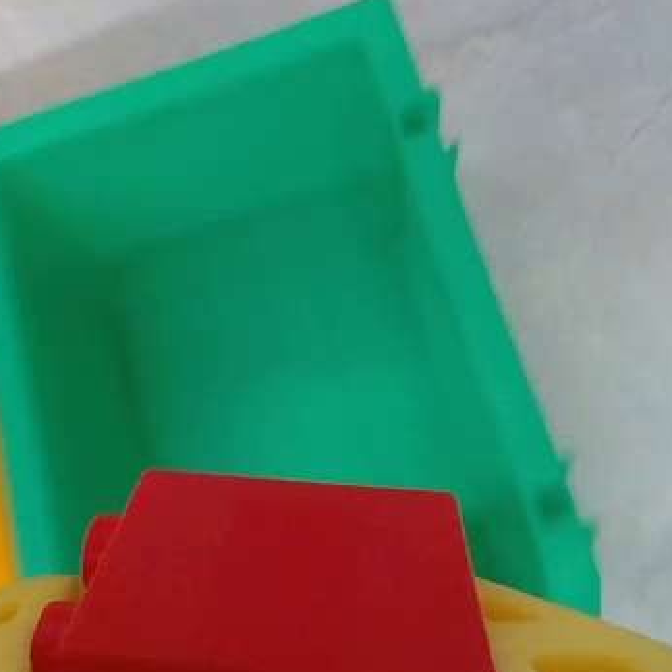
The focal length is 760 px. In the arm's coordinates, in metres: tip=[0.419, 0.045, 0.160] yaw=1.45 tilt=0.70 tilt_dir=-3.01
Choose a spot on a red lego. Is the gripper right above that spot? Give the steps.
Red lego: pixel (269, 620)
Where the gripper would land: (252, 619)
Gap right in the image ≈ 0.009 m
Gap up in the image ≈ 0.004 m
Image right, in the arm's axes = (cos(yaw), sin(yaw)) = (cos(1.45), sin(1.45)) = (0.121, 0.993)
Image up, in the arm's axes = (-sin(yaw), cos(yaw)) = (-0.993, 0.121)
Move = gap right × image right + gap up × image up = 0.009 × (0.121, 0.993) + 0.004 × (-0.993, 0.121) = (-0.003, 0.009) m
New position = tip + move = (0.419, 0.045) + (-0.003, 0.009) = (0.416, 0.054) m
Length of the move = √((-0.003)² + 0.009²) = 0.009 m
Lined up (within 0.02 m)? 0.009 < 0.02, so yes
